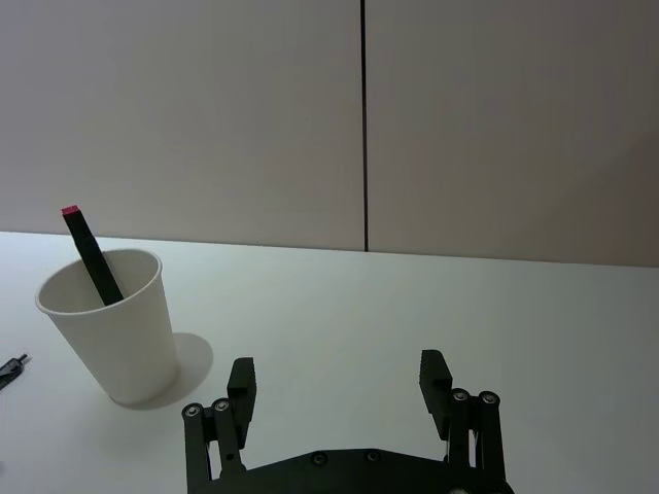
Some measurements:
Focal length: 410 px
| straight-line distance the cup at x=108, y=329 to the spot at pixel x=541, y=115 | 43.0 cm. |
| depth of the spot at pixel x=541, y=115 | 40.0 cm. |
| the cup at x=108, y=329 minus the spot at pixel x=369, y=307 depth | -15.7 cm. |
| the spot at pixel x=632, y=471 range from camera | 28.6 cm. |
